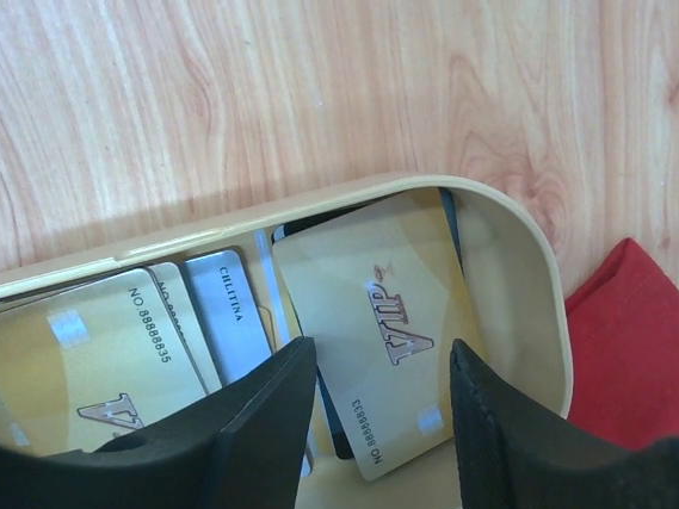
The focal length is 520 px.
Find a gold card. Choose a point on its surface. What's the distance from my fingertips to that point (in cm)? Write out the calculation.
Where the fingertips would meet: pixel (378, 351), depth ≈ 14.9 cm
Gold card: pixel (81, 354), depth ≈ 14.6 cm
Forward = object depth - fingertip depth = 14.6 - 14.9 = -0.3 cm
Right of the fingertips ≈ -8.5 cm
Down from the fingertips ≈ 0.1 cm
Total distance = sqrt(forward^2 + right^2 + down^2) = sqrt((-0.3)^2 + (-8.5)^2 + 0.1^2) = 8.5 cm
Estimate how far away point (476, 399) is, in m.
0.098
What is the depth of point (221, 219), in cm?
15.0
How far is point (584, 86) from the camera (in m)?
0.174
